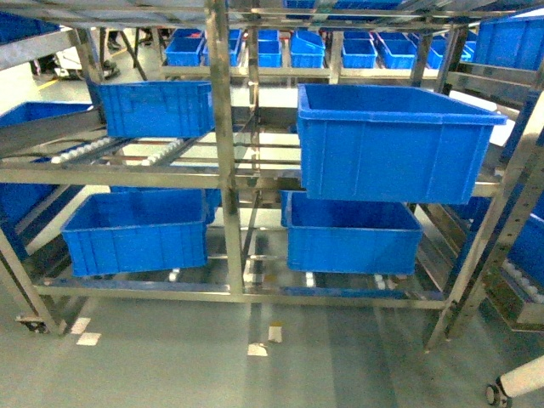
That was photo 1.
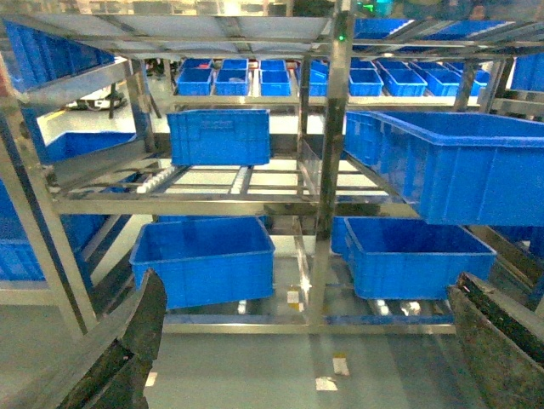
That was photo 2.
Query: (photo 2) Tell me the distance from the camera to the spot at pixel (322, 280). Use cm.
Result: Depth: 91.7cm.
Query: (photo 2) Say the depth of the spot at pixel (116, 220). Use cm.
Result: Roughly 125.4cm.
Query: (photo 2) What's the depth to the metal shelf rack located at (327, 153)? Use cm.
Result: Looks like 73.5cm.
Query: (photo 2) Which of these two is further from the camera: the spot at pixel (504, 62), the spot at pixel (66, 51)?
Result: The spot at pixel (504, 62), I'd say.
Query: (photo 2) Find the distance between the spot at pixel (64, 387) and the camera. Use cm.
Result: Depth: 6.6cm.
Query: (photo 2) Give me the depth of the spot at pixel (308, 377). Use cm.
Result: Roughly 116.1cm.
